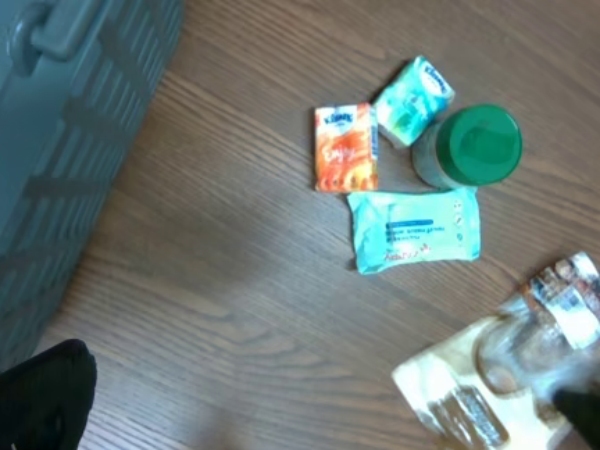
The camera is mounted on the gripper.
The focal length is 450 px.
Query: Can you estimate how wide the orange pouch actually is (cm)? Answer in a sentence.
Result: That'd be about 5.4 centimeters.
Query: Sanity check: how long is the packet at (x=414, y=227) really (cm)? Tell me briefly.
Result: Around 12.4 centimeters long.
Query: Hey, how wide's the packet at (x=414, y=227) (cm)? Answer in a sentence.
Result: I'd estimate 6.2 centimeters.
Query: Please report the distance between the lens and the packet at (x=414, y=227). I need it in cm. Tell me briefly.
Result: Looks like 42.7 centimeters.
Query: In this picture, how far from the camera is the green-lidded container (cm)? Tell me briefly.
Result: Looks like 34.1 centimeters.
